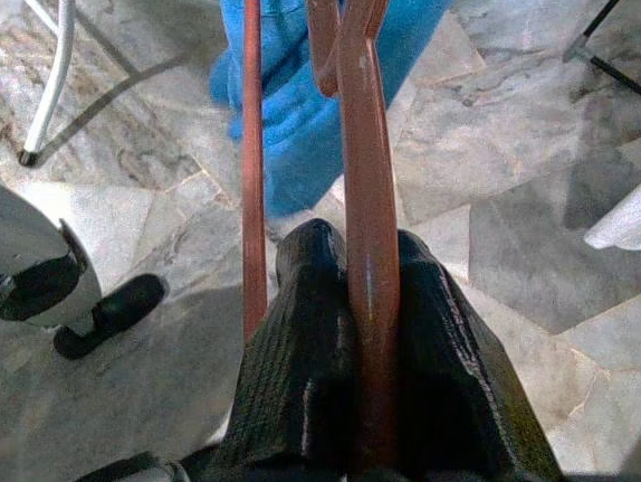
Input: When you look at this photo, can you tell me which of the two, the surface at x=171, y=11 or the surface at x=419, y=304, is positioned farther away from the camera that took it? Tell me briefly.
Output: The surface at x=171, y=11 is deeper.
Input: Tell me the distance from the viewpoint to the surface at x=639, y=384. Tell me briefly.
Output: Its depth is about 32.5 inches.
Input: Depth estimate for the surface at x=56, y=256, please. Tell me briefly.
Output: Estimated at 18.3 inches.
